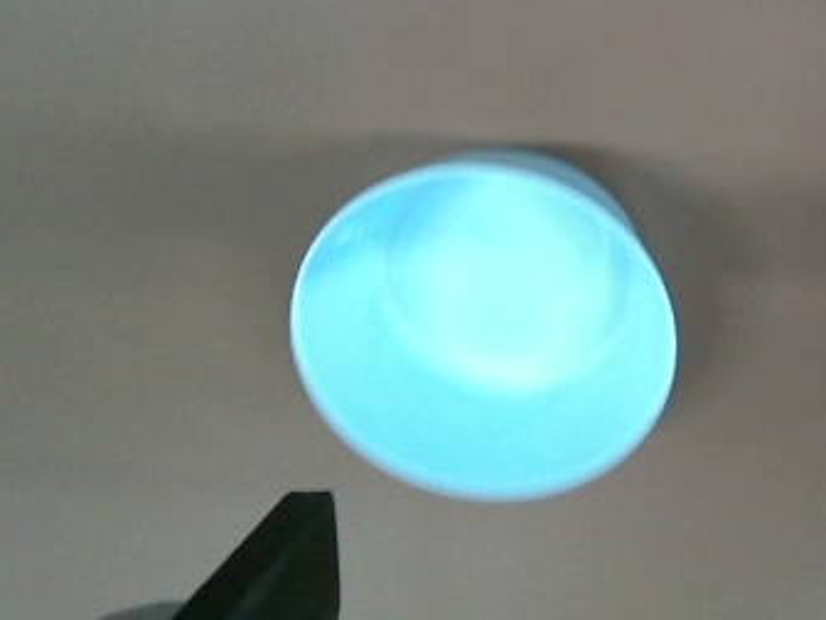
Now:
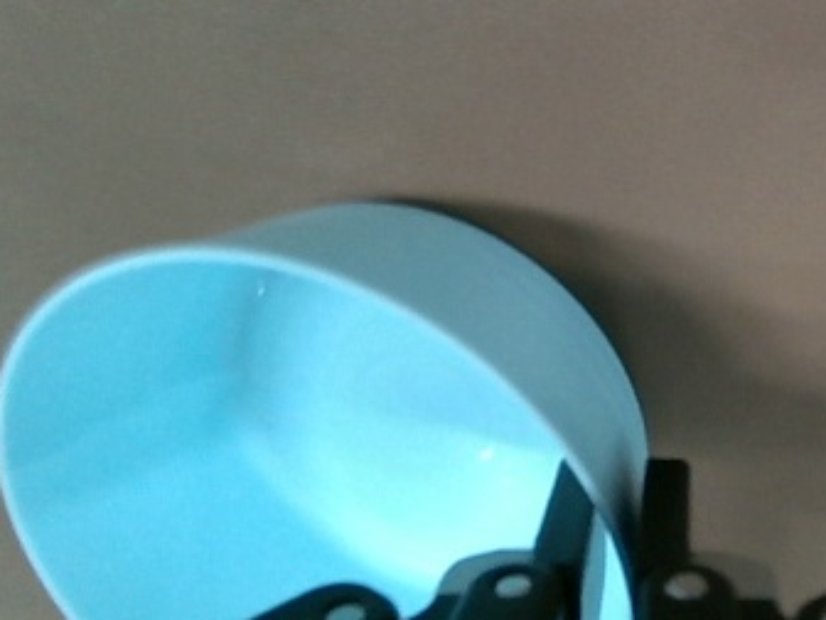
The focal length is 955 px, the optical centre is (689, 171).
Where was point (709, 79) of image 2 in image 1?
[667, 57]
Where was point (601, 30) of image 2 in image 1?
[607, 38]
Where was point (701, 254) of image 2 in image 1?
[670, 153]
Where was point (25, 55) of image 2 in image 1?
[236, 94]
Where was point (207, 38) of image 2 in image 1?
[366, 68]
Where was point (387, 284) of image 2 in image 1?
[531, 176]
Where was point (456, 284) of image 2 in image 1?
[557, 176]
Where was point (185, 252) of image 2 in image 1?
[417, 177]
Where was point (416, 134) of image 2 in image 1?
[501, 108]
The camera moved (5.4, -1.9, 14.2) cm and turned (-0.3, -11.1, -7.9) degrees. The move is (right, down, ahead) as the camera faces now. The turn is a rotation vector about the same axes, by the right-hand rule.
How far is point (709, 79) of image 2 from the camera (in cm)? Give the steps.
In image 1: (667, 57)
Lens distortion: small
With the camera's turn undone = (667, 57) rotated by (0.3, 11.1, 7.9) degrees = (870, 61)
Shift in x = 870 − 709 = 161 px
Pixels from centre = 870 − 689 = 181 px
Depth = (focal length × move right − pixels from centre × move ahead) / shift = (955 × 5.4 − 181 × 14.2) / 161 = (5157 − 2570.2) / 161 = 2586.8 / 161 = 16.1 cm
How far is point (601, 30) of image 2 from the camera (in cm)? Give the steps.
In image 1: (607, 38)
Lens distortion: small
With the camera's turn undone = (607, 38) rotated by (0.3, 11.1, 7.9) degrees = (812, 35)
Shift in x = 812 − 601 = 211 px
Pixels from centre = 812 − 689 = 123 px
Depth = (focal length × move right − pixels from centre × move ahead) / shift = (955 × 5.4 − 123 × 14.2) / 211 = (5157 − 1746.6) / 211 = 3410.4 / 211 = 16.2 cm
